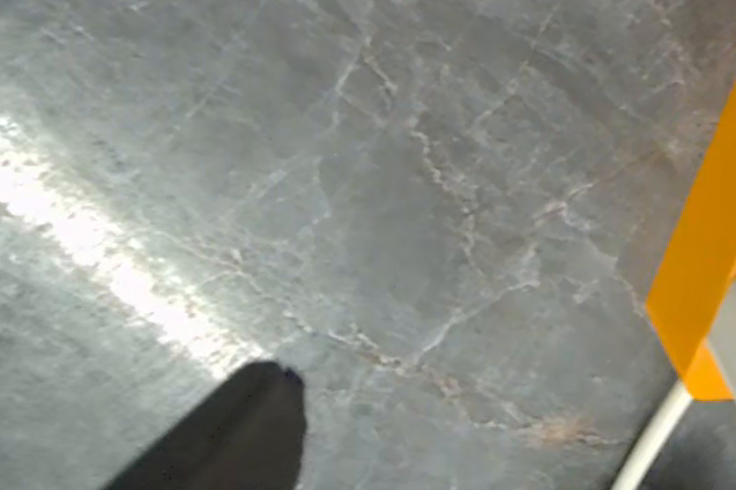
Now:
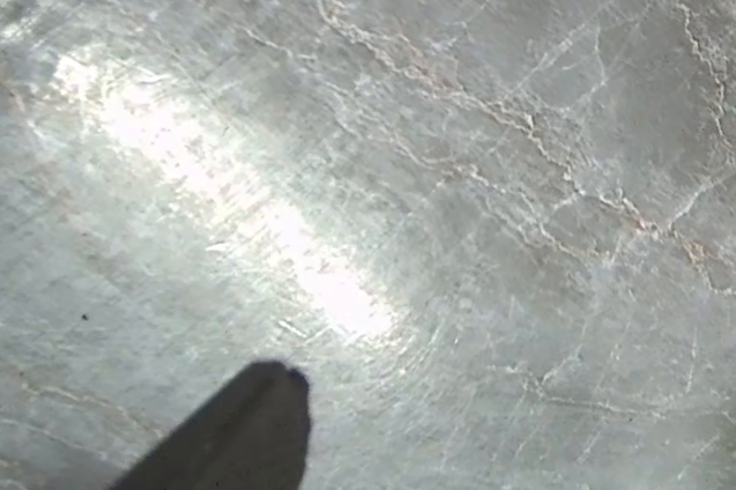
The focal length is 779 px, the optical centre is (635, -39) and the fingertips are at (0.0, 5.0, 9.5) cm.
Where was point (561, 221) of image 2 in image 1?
[284, 359]
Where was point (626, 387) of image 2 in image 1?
out of view
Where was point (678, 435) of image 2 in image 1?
out of view
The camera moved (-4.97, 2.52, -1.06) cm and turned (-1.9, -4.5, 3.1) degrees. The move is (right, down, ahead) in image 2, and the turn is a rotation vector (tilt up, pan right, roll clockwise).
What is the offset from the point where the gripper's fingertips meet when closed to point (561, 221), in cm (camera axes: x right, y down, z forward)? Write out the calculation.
In image 1: (284, 359)
Lens distortion: small
Corrected for the turn = (284, 359) rotated by (1.9, 4.5, -3.1) degrees = (380, 332)
Disparity in x = 380 − 561 = -181 px
Pixels from centre = 380 − 635 = -255 px
Depth = (focal length × move right − pixels from centre × move ahead) ÷ disparity = (779 × (-4.97) − (-255) × (-1.06)) ÷ (-181) = (-3871.63 − 270.3) ÷ (-181) = -4141.93 ÷ (-181) = 22.9 cm
Right of the camera ≈ -2.2 cm
Down from the camera ≈ 7.2 cm
Offset = (right, down, depth) − fingertips = (-2.2, 7.2, 22.9) − (0.0, 5.0, 9.5) = (-2.2, 2.2, 13.4) cm
Between the fingers? no
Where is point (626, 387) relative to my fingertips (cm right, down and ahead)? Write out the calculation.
In image 1: out of view, so can't triangulate
Depth ≈ 26.1 cm
Right of the camera ≈ -0.3 cm
Down from the camera ≈ 13.4 cm
Offset = (right, down, depth) − fingertips = (-0.3, 13.4, 26.1) − (0.0, 5.0, 9.5) = (-0.3, 8.4, 16.6) cm
Between the fingers? no
